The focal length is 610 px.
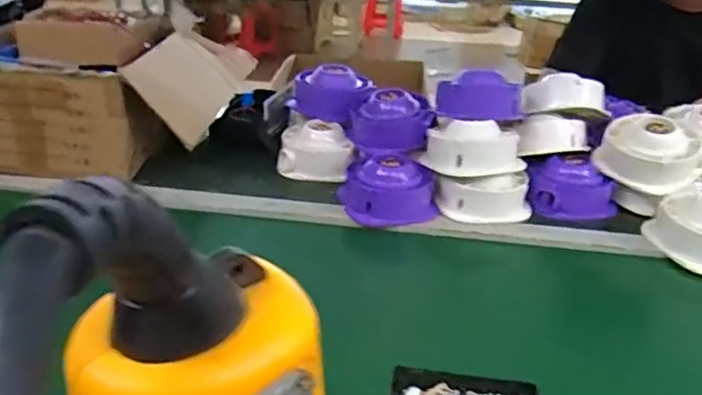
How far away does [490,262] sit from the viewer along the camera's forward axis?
3.478 feet

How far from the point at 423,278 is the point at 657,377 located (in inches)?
16.08

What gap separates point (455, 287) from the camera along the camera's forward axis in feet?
3.488

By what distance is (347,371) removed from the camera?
3.500ft

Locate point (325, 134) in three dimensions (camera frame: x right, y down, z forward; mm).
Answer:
(-41, -101, 989)

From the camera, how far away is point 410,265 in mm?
1035

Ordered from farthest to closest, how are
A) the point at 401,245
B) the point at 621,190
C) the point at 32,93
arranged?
the point at 401,245
the point at 621,190
the point at 32,93

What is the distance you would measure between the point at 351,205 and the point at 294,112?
0.280m

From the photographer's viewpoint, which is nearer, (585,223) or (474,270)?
(585,223)

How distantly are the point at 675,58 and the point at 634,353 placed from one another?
0.655 metres

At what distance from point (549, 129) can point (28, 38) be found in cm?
85.2

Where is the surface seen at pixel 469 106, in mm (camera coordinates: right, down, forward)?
(175, -135, 909)

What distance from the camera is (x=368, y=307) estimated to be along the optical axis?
1042mm

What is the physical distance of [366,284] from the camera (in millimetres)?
1025

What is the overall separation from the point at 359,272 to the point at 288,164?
0.703ft

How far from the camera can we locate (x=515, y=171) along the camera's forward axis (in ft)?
2.975

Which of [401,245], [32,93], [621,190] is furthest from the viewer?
[401,245]

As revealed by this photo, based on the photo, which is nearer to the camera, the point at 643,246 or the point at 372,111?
the point at 643,246

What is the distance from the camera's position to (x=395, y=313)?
105.7 cm

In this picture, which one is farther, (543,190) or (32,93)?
(543,190)

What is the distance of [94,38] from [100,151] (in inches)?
10.37

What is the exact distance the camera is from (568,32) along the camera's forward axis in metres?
1.331

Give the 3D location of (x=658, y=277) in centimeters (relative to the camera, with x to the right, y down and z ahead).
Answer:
(50.3, 13.1, 100.4)
